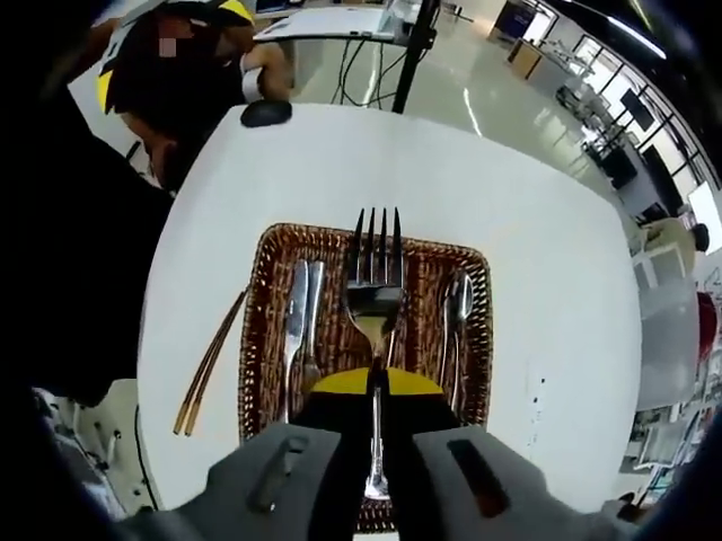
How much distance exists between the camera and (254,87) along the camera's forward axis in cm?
54.4

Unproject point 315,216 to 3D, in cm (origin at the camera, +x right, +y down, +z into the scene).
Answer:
(-7.5, -5.9, 30.0)

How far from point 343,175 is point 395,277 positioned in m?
0.24

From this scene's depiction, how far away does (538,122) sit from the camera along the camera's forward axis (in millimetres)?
2203

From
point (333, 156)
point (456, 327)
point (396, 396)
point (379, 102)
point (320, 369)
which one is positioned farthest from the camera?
point (379, 102)

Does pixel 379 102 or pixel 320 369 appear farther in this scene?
pixel 379 102

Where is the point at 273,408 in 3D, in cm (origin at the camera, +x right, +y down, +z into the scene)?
(-10.9, 16.1, 20.9)

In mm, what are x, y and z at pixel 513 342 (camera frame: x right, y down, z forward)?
(198, 112, 278)

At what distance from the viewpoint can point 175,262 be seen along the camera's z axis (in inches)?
9.63

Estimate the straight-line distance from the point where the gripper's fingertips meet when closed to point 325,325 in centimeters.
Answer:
13.6

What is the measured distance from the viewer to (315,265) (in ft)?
0.88

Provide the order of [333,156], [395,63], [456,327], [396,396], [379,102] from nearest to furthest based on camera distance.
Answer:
[396,396] → [456,327] → [333,156] → [379,102] → [395,63]

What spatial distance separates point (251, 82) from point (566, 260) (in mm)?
982

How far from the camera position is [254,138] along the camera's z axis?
33.2 centimetres

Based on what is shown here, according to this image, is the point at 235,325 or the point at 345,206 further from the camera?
the point at 345,206

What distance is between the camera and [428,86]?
1.97 metres

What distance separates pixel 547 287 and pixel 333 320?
0.34 metres

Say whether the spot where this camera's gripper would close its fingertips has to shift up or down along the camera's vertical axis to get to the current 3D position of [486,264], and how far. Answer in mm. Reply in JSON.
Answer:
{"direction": "up", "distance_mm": 53}

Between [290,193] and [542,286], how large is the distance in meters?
0.41

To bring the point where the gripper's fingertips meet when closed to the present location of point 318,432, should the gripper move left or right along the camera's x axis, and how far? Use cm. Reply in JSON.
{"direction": "left", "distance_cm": 2.8}

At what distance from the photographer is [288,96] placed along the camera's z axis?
74.0 centimetres

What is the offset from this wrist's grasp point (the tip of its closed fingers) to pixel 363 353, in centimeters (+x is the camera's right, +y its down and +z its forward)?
(-2.1, 4.4, 11.7)

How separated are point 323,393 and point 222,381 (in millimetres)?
214

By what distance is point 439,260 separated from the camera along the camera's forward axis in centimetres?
27.5

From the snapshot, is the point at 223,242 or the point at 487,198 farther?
the point at 487,198

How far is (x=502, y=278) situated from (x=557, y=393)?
0.762ft

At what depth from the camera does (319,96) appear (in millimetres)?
1635
